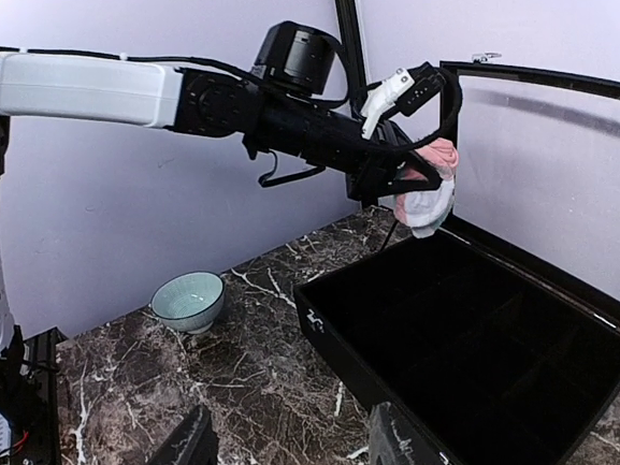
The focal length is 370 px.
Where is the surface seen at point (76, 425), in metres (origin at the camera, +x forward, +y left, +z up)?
(0.363, 0.298, -0.250)

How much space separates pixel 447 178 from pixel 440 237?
0.169 m

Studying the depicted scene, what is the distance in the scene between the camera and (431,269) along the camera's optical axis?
1.617 ft

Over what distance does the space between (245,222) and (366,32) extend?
456mm

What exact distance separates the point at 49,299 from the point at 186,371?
0.320m

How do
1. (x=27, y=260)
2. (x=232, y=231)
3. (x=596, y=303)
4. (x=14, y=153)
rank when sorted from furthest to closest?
(x=232, y=231) > (x=27, y=260) > (x=14, y=153) > (x=596, y=303)

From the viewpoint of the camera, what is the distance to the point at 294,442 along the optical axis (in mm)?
340

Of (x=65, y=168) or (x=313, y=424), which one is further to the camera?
(x=65, y=168)

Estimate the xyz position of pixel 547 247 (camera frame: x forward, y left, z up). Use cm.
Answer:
(50.4, -37.8, -2.3)

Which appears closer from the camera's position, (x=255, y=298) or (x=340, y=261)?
(x=255, y=298)

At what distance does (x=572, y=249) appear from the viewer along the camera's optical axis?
465mm

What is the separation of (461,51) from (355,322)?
44.9 centimetres

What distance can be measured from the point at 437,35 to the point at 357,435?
1.955ft

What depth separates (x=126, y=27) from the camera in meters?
0.472

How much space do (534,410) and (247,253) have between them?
22.43 inches

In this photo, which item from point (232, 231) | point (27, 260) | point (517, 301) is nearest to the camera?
point (517, 301)

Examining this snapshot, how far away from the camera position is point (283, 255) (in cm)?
67.7

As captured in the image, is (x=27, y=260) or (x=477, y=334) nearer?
(x=477, y=334)

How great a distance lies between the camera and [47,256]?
0.515m

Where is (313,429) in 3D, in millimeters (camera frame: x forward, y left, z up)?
(353, -5, -208)

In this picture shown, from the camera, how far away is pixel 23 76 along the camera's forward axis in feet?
0.713

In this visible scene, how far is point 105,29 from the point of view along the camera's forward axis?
455 mm

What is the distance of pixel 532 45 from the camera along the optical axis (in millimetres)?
405
